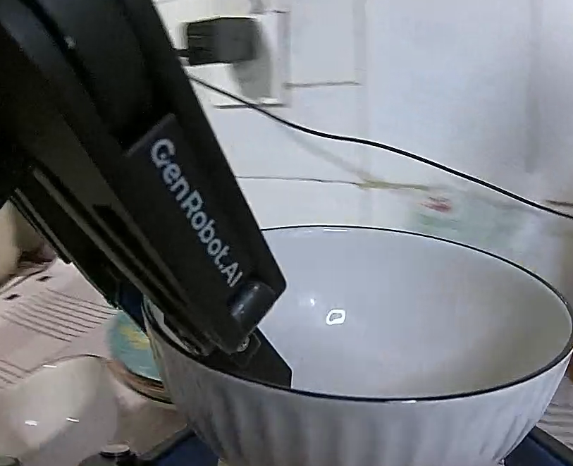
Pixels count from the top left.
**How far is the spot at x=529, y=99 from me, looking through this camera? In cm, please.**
39.4 centimetres

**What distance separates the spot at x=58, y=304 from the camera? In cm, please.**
59.3 centimetres

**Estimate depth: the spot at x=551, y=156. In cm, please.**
40.1 centimetres

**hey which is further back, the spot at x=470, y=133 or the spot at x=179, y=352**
the spot at x=470, y=133

